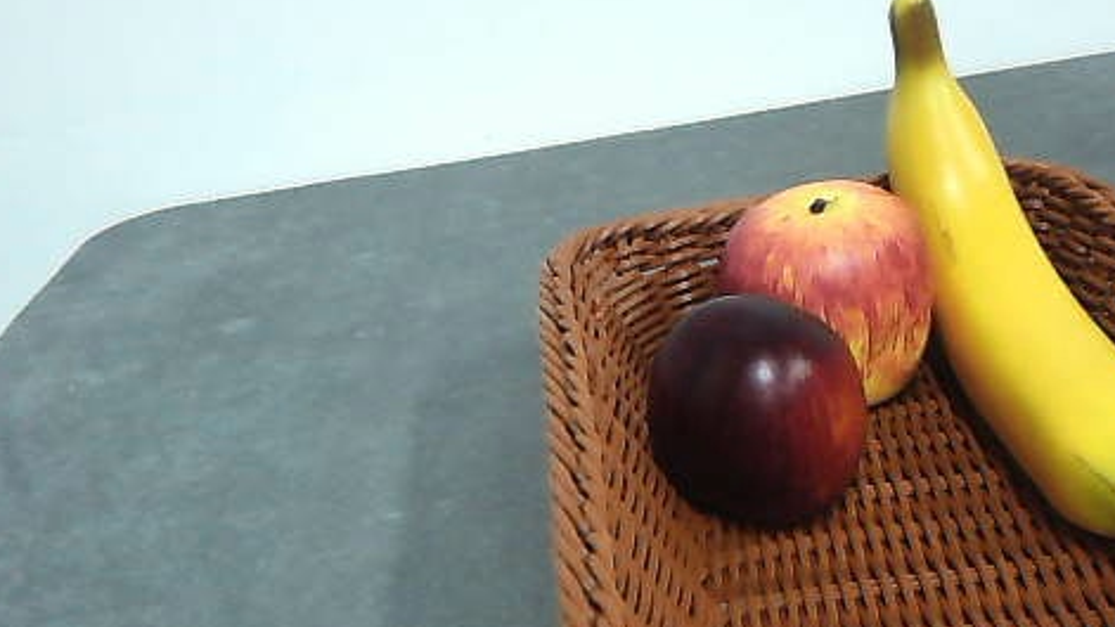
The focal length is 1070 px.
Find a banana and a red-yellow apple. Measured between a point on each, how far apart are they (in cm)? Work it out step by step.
Banana: pixel (1085, 424), depth: about 28.6 cm
Red-yellow apple: pixel (832, 247), depth: about 32.9 cm
Gap in the image plane: about 8.0 cm
Depth gap = 32.9 - 28.6 = 4.3 cm
Total distance = sqrt(gap in the image plane^2 + depth gap^2) = sqrt(8.0^2 + 4.3^2) = 9.1 cm
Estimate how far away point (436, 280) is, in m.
0.547
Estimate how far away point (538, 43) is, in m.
0.668
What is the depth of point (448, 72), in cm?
67.2
